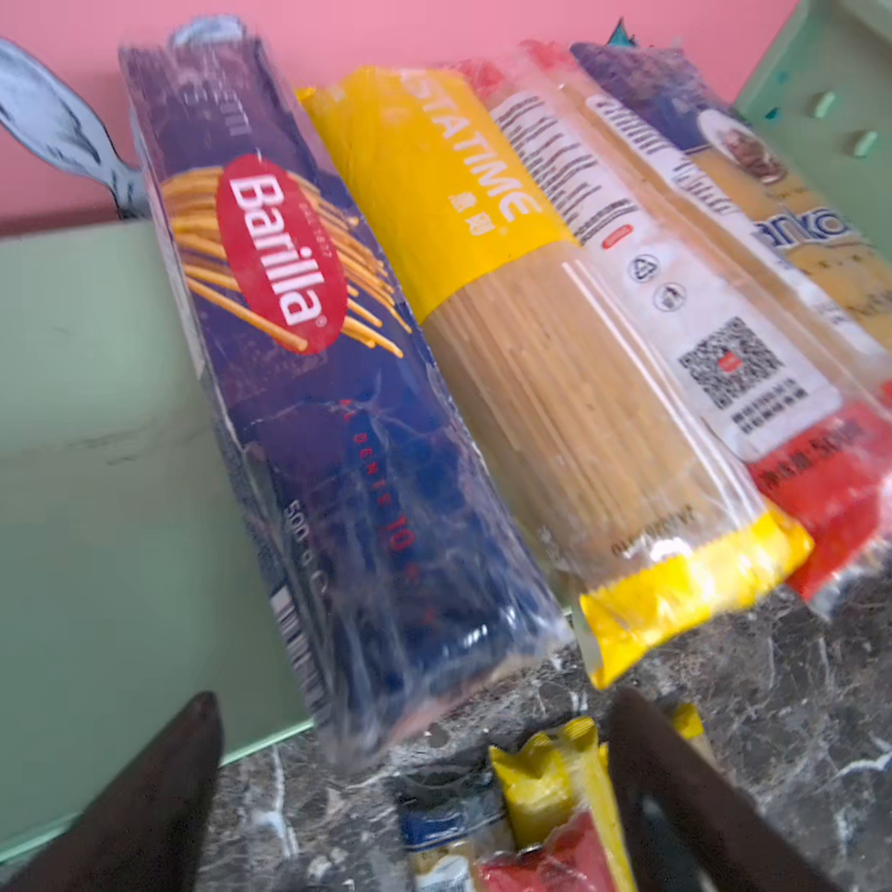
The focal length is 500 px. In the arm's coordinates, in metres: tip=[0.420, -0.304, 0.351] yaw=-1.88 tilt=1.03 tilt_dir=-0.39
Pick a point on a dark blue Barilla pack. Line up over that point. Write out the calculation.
Dark blue Barilla pack: at (330, 432)
Going straight down, the gripper lands at: (396, 727)
Error right in the picture ≈ -0.019 m
Error up in the picture ≈ 0.063 m
Picture right, in the arm's axes = (cos(yaw), sin(yaw)) = (cos(-1.88), sin(-1.88)) = (-0.304, -0.953)
Picture up, in the arm's axes = (-sin(yaw), cos(yaw)) = (0.953, -0.304)
Move = error right × picture right + error up × picture up = -0.019 × (-0.304, -0.953) + 0.063 × (0.953, -0.304) = (0.066, -0.001) m
Target = tip + move = (0.420, -0.304) + (0.066, -0.001) = (0.486, -0.305) m
Distance to move = √(0.066² + (-0.001)²) = 0.066 m
Already lined up (within 0.02 m)? 0.066 ≥ 0.02, so no
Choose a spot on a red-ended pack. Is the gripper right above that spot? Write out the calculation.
Red-ended pack: at (716, 348)
Going straight down, the gripper lands at: (396, 727)
Error right in the picture ≈ 0.112 m
Error up in the picture ≈ 0.108 m
Picture right, in the arm's axes = (cos(yaw), sin(yaw)) = (cos(-1.88), sin(-1.88)) = (-0.304, -0.953)
Picture up, in the arm's axes = (-sin(yaw), cos(yaw)) = (0.953, -0.304)
Move = error right × picture right + error up × picture up = 0.112 × (-0.304, -0.953) + 0.108 × (0.953, -0.304) = (0.069, -0.140) m
Target = tip + move = (0.420, -0.304) + (0.069, -0.140) = (0.489, -0.444) m
Distance to move = √(0.069² + (-0.140)²) = 0.156 m
Lined up (within 0.02 m)? 0.156 ≥ 0.02, so no
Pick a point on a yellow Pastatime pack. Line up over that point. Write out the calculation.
Yellow Pastatime pack: at (484, 231)
Going straight down, the gripper lands at: (396, 727)
Error right in the picture ≈ 0.032 m
Error up in the picture ≈ 0.151 m
Picture right, in the arm's axes = (cos(yaw), sin(yaw)) = (cos(-1.88), sin(-1.88)) = (-0.304, -0.953)
Picture up, in the arm's axes = (-sin(yaw), cos(yaw)) = (0.953, -0.304)
Move = error right × picture right + error up × picture up = 0.032 × (-0.304, -0.953) + 0.151 × (0.953, -0.304) = (0.134, -0.076) m
Target = tip + move = (0.420, -0.304) + (0.134, -0.076) = (0.554, -0.380) m
Distance to move = √(0.134² + (-0.076)²) = 0.154 m
Already lined up (within 0.02 m)? 0.154 ≥ 0.02, so no
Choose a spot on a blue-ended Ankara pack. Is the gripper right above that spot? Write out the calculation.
Blue-ended Ankara pack: at (832, 255)
Going straight down, the gripper lands at: (396, 727)
Error right in the picture ≈ 0.186 m
Error up in the picture ≈ 0.164 m
Picture right, in the arm's axes = (cos(yaw), sin(yaw)) = (cos(-1.88), sin(-1.88)) = (-0.304, -0.953)
Picture up, in the arm's axes = (-sin(yaw), cos(yaw)) = (0.953, -0.304)
Move = error right × picture right + error up × picture up = 0.186 × (-0.304, -0.953) + 0.164 × (0.953, -0.304) = (0.100, -0.227) m
Target = tip + move = (0.420, -0.304) + (0.100, -0.227) = (0.520, -0.531) m
Distance to move = √(0.100² + (-0.227)²) = 0.248 m
Lined up (within 0.02 m)? 0.248 ≥ 0.02, so no
